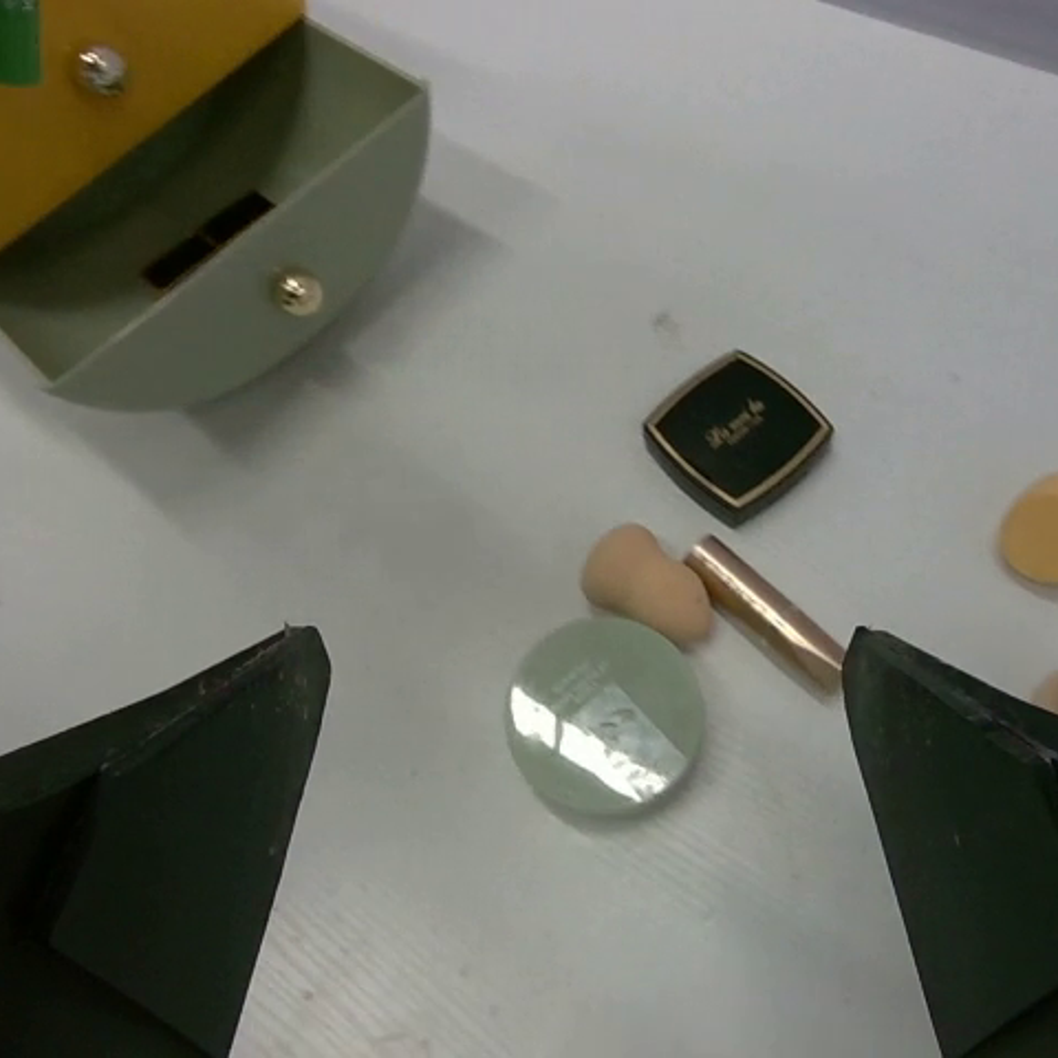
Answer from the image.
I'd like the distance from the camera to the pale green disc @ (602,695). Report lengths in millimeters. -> About 332 millimeters.
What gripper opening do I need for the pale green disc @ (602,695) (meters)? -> About 0.075 meters.
